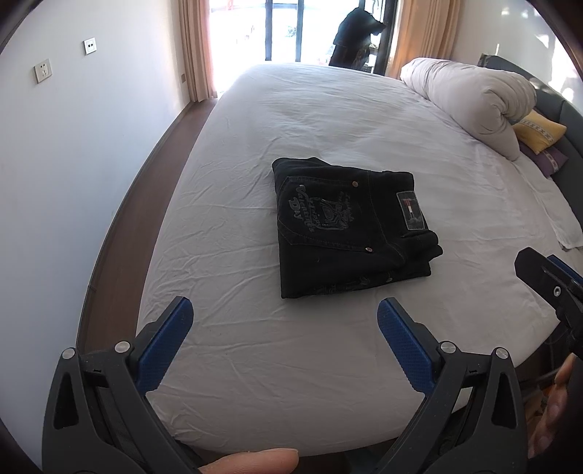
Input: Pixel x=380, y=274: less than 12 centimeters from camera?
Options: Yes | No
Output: No
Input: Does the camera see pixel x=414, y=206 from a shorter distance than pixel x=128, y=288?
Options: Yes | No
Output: Yes
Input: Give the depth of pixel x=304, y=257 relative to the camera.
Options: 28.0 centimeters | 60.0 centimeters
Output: 28.0 centimeters
